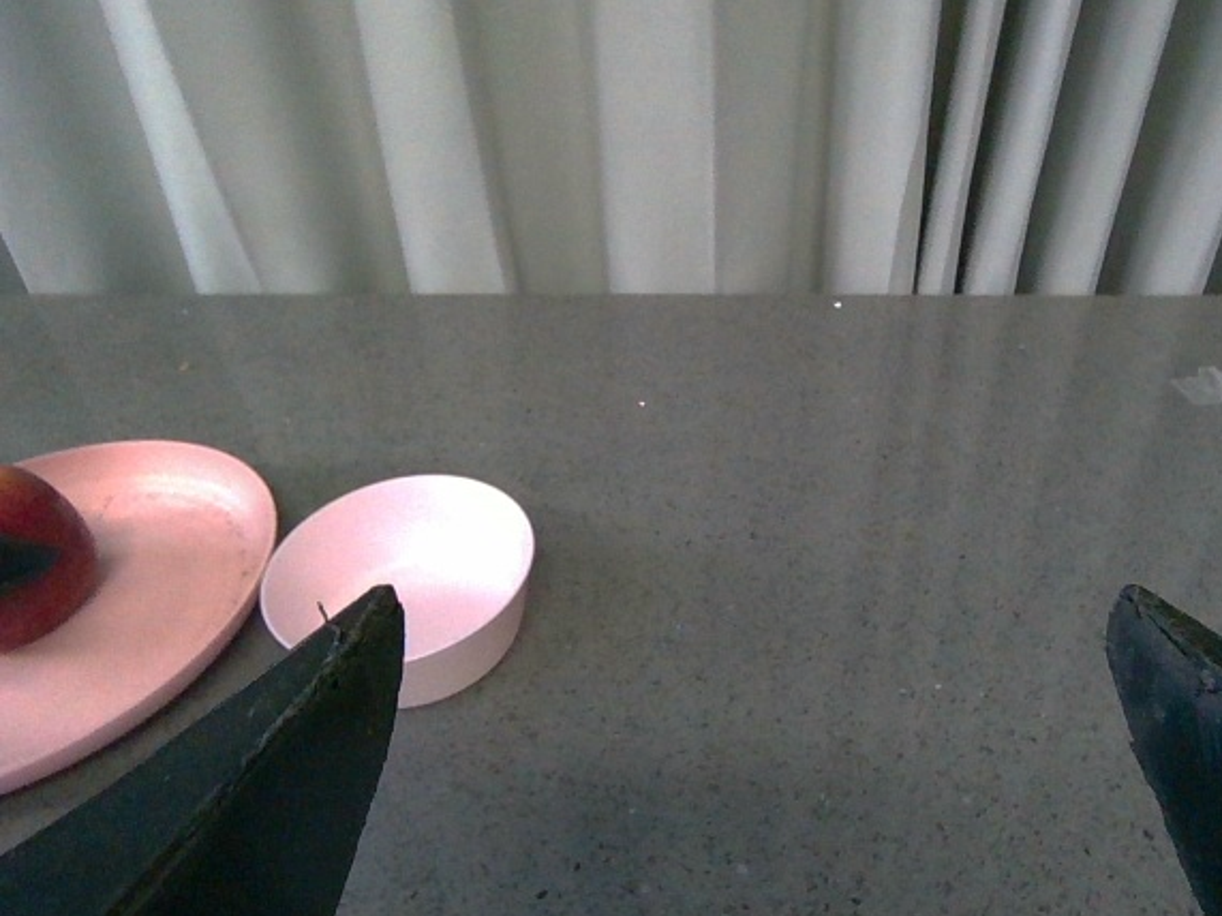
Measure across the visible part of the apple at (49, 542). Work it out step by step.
True size: about 7.0 cm
Edge pixels: (49, 484), (49, 632)
Size in the image = 632 - 484 = 148 px
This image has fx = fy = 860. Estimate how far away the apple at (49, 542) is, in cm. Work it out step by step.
Distance = focal length * true size / size in the image = 860 * 7.0 / 148 = 40.7 cm
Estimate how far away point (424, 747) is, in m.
0.352
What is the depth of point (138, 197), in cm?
71.2
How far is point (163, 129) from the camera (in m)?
0.651
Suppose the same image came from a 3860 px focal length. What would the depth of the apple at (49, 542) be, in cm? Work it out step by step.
Distance = focal length * true size / size in the image = 3860 * 7.0 / 148 = 182.6 cm
